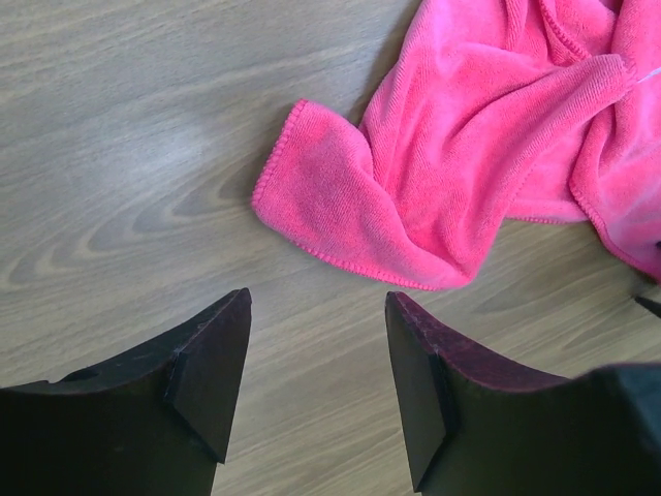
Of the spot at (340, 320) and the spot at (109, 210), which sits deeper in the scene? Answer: The spot at (340, 320).
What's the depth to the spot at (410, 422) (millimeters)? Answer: 110 millimetres.
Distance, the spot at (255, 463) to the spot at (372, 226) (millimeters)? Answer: 193 millimetres.
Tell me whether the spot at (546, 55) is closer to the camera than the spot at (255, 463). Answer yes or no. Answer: Yes.
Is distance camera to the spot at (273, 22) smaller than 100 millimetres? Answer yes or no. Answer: No.
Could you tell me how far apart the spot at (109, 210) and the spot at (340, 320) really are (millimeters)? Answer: 154 millimetres.
